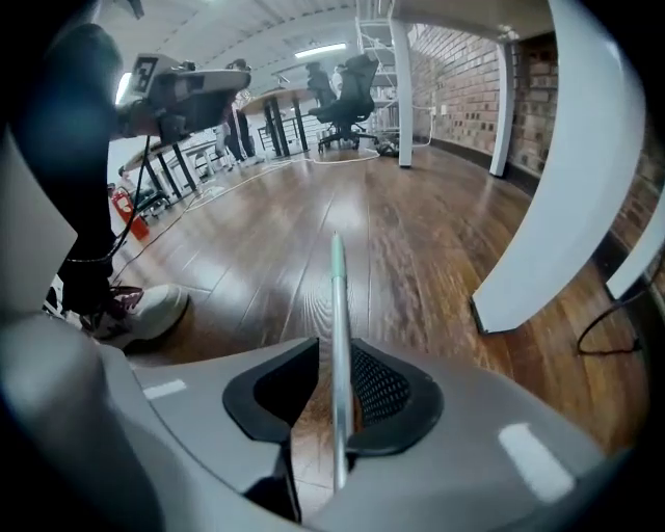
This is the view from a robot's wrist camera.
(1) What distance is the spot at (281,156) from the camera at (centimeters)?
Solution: 173.4
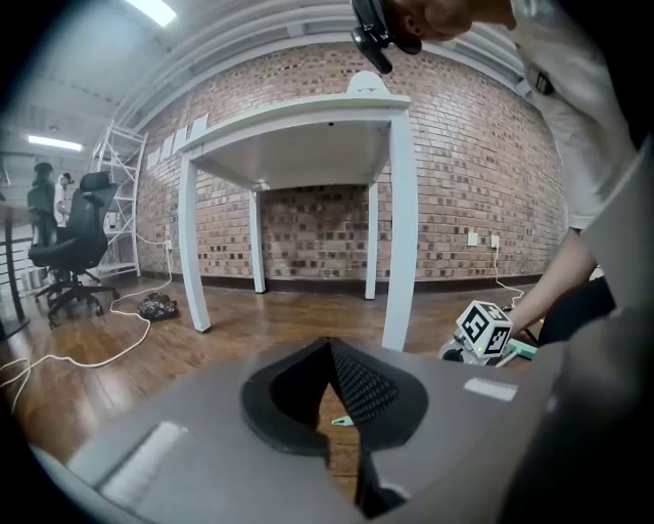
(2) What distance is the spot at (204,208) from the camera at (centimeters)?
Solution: 102.2
